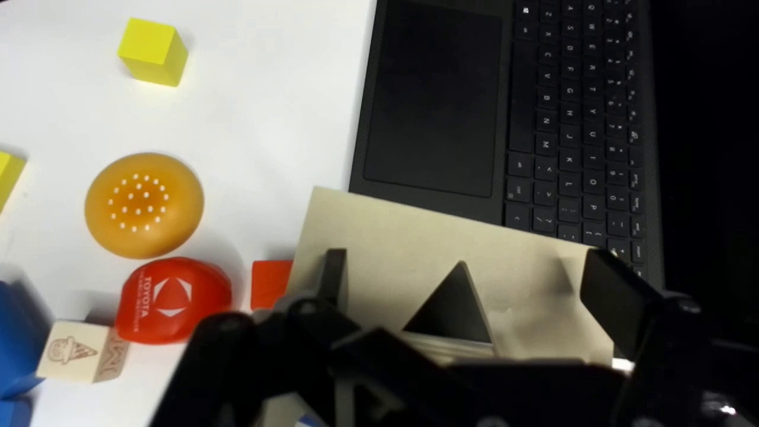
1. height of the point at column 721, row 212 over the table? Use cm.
2.0 cm
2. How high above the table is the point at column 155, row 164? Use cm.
1.6 cm
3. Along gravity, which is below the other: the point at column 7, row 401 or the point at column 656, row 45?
The point at column 656, row 45
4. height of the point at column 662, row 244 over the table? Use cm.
0.0 cm
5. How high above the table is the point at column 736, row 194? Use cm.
2.6 cm
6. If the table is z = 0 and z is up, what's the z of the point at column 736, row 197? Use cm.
2.6 cm
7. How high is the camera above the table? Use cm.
29.0 cm
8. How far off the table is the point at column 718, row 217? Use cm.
1.8 cm
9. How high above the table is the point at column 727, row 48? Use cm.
3.5 cm
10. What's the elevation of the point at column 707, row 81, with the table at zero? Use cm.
2.4 cm
